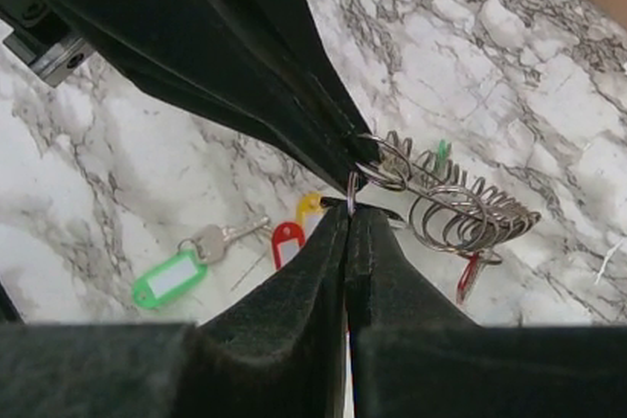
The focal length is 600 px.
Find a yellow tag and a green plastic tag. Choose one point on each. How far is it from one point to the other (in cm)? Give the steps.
Yellow tag: pixel (308, 209), depth ≈ 37.5 cm
Green plastic tag: pixel (176, 275), depth ≈ 37.6 cm
Difference in the image plane ≈ 9.3 cm
Depth difference = 37.6 − 37.5 = 0.1 cm
Straight-line distance = √(difference in the image plane² + depth difference²) = √(9.3² + 0.1²) = 9.3 cm
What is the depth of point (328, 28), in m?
0.41
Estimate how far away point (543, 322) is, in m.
0.34
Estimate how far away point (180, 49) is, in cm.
13.1
